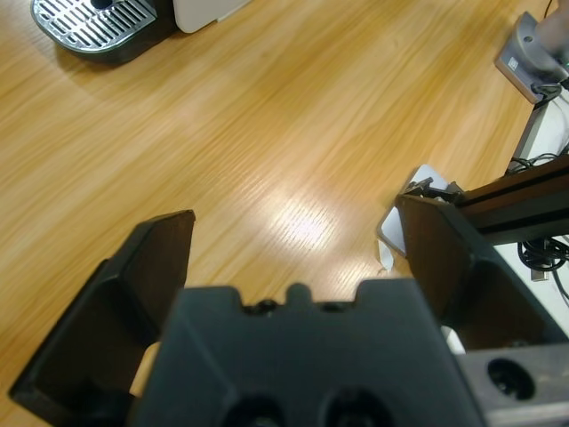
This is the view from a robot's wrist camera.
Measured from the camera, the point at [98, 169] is 21.5 cm away.
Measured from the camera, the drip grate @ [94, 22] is 21.2 cm away.
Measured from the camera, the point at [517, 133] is 38.1 cm away.
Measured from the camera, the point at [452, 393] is 4.0 cm away.
